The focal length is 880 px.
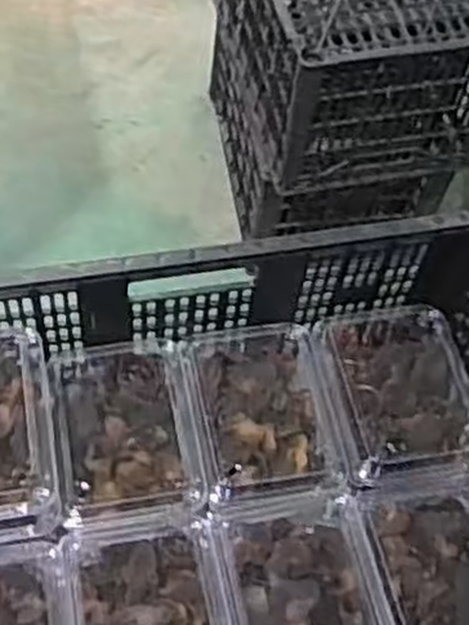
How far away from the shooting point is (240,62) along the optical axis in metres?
1.660

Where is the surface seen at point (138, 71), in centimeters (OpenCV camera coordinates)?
(-22.3, -55.8, 204.1)

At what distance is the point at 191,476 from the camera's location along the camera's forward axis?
2.494 ft

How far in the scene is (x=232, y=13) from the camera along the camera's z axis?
5.409 ft

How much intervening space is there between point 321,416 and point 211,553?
17.2cm

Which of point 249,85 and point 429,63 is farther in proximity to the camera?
point 249,85

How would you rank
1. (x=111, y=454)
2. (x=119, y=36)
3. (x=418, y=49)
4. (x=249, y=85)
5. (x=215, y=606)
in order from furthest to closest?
(x=119, y=36)
(x=249, y=85)
(x=418, y=49)
(x=111, y=454)
(x=215, y=606)

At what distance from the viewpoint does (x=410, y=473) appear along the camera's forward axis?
0.809m

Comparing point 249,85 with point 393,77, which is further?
point 249,85

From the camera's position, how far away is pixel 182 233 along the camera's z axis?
1.754 m

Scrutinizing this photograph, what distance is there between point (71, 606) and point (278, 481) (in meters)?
0.212

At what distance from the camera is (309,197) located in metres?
1.608

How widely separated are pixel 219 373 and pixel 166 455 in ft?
0.305

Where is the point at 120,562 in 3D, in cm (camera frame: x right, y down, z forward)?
(-9.4, 20.7, 72.3)

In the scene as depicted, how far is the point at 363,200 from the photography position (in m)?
1.691

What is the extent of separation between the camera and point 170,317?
832mm

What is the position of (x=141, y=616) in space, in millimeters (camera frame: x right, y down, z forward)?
(-73, 238, 686)

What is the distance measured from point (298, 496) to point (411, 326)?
0.209 meters

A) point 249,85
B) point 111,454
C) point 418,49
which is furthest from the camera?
point 249,85

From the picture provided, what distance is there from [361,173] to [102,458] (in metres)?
0.911

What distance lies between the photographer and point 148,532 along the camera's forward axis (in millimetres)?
728

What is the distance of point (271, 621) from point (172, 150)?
1476 mm

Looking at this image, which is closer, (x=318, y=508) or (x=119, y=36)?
(x=318, y=508)
